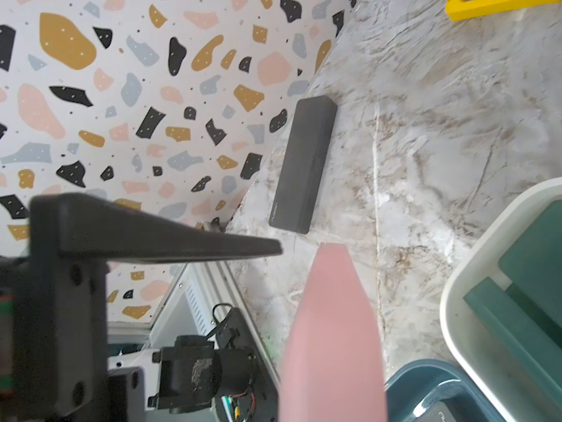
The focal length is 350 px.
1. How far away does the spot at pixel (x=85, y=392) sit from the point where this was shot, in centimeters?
Maybe 13.4cm.
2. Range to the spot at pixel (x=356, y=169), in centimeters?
That's 48.1cm.
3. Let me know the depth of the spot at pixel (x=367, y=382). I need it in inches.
2.2in, roughly.
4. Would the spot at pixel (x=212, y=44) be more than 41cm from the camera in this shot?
yes
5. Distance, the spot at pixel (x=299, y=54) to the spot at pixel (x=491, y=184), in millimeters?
I get 426mm.
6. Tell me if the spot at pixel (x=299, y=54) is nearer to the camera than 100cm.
yes
